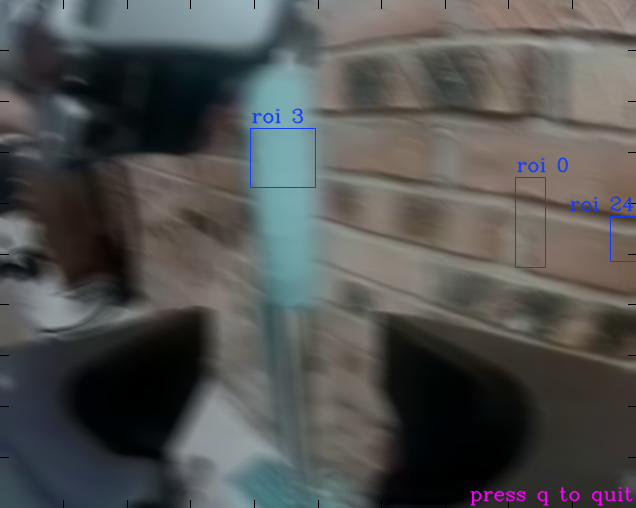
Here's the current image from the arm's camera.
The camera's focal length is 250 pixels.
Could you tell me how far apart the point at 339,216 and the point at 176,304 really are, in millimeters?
Roughly 889 millimeters.
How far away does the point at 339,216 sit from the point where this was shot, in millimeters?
Roughly 281 millimeters.
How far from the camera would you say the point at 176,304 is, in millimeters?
Roughly 919 millimeters.
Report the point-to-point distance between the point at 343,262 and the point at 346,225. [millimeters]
Roughly 49 millimeters.
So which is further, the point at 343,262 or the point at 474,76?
The point at 343,262.
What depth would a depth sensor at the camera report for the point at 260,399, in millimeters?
Roughly 723 millimeters.
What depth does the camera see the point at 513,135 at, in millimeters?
Roughly 150 millimeters.
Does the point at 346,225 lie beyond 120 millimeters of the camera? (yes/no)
Yes.
